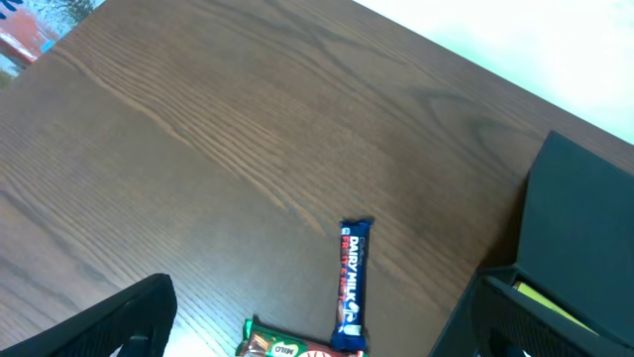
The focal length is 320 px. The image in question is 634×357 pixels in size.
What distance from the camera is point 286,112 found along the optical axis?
46.3cm

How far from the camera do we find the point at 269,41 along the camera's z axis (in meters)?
0.503

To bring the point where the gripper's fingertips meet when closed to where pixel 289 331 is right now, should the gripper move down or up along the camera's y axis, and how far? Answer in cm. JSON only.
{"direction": "down", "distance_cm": 14.4}

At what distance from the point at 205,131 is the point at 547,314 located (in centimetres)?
44.6

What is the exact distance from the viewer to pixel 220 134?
450 millimetres

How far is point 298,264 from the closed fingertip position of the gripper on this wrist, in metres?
0.310

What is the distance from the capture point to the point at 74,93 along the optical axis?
0.466 meters

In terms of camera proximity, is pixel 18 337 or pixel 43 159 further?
pixel 43 159

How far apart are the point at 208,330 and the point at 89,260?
0.174m

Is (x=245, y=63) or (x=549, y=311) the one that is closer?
(x=549, y=311)

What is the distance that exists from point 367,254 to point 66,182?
15.95 inches

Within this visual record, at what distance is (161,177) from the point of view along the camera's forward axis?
0.428 m

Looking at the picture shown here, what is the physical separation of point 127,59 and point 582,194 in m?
0.683

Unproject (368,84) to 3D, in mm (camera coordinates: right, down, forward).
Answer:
(72, -140, 481)

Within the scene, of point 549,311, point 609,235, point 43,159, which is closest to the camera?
point 549,311

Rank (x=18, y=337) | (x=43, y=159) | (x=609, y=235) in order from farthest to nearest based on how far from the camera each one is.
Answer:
(x=43, y=159) → (x=609, y=235) → (x=18, y=337)

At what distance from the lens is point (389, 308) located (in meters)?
0.382

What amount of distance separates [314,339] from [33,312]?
12.99 inches

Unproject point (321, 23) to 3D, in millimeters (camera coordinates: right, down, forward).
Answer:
(3, -250, 516)

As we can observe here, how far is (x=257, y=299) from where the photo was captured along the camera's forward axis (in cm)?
38.2

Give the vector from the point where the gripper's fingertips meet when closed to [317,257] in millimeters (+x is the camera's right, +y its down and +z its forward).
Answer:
(-2, 64, 304)

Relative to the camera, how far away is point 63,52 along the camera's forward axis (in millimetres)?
489

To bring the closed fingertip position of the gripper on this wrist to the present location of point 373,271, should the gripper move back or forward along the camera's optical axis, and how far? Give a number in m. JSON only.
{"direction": "forward", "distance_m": 0.300}

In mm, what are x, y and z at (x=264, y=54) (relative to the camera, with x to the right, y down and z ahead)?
(-84, -192, 495)

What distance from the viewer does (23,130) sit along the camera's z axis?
0.446 m

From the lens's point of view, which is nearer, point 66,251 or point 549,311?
point 549,311

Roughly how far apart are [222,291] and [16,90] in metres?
0.428
